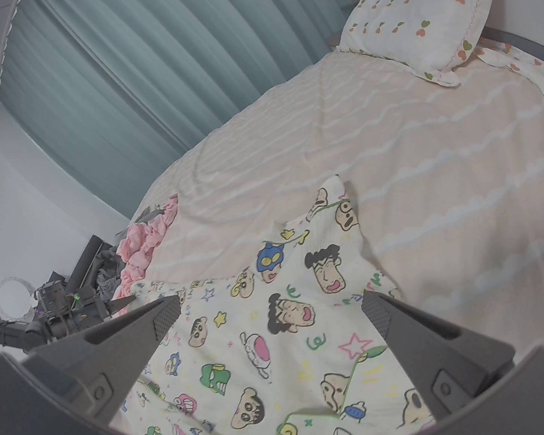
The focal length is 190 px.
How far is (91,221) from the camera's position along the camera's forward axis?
1.90m

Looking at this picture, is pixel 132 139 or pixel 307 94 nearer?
pixel 307 94

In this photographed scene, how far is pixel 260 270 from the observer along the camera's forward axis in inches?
10.68

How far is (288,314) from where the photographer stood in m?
0.21

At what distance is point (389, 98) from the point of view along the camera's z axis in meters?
0.31

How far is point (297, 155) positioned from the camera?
384mm

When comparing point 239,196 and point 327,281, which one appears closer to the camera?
point 327,281

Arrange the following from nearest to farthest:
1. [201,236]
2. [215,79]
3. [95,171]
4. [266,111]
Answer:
[201,236] < [266,111] < [215,79] < [95,171]

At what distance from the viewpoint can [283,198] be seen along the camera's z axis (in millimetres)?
331

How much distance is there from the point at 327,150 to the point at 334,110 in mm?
150

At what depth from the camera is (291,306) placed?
21.2cm

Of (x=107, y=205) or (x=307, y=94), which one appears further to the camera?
(x=107, y=205)

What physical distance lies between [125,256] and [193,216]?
301 mm

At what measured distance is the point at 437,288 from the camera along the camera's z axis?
138 millimetres

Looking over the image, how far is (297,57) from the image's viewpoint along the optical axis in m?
0.97

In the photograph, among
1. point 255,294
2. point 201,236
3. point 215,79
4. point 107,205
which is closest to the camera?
point 255,294

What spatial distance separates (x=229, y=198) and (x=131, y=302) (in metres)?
0.41

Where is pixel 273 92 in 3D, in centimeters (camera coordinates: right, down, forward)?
(0.9, -61.9, 85.4)

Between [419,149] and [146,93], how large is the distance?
1666mm

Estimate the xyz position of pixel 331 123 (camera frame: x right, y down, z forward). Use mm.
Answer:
(129, -197, 376)

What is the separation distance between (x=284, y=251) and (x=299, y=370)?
0.474ft

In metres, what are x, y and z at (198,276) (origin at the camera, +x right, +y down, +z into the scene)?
(-0.140, 0.114, 0.353)

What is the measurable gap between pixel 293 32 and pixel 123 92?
1320mm
